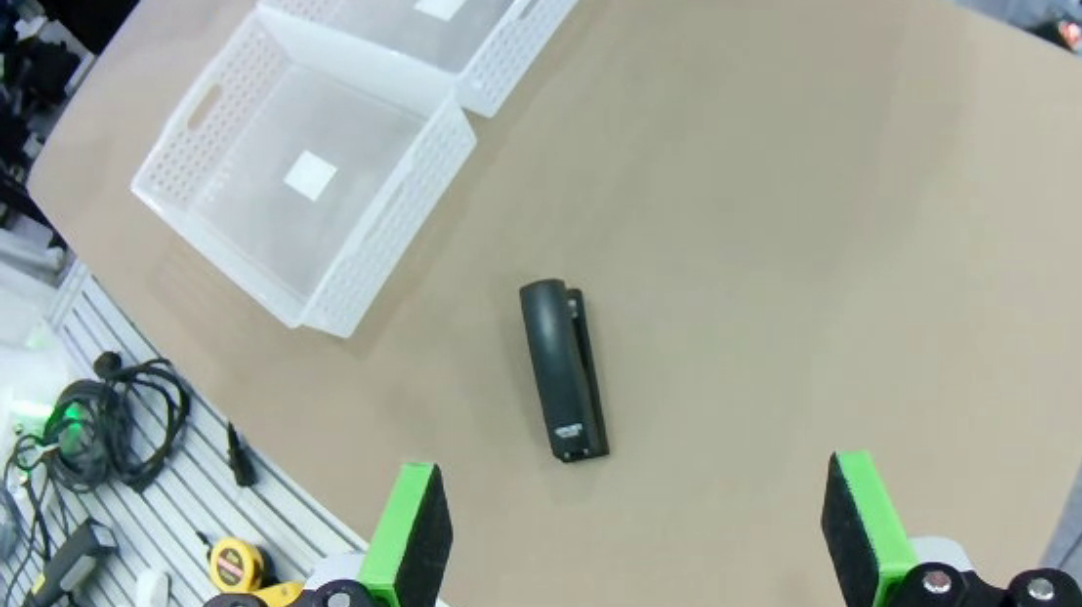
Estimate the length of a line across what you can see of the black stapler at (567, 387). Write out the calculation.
True size ≈ 11.6 cm
Endpoints: (548, 280), (580, 459)
Size in the image = √((580 - 548)² + (459 - 280)²) = 182 px
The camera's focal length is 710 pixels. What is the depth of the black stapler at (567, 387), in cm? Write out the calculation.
Distance from the camera = focal length · true size / size in the image = 710 · 11.6 / 182 = 45.3 cm
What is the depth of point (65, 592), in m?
0.613
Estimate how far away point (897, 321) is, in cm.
44.8
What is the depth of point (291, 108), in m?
0.632
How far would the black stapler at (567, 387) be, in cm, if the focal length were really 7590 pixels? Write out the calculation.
Distance from the camera = focal length · true size / size in the image = 7590 · 11.6 / 182 = 483.8 cm
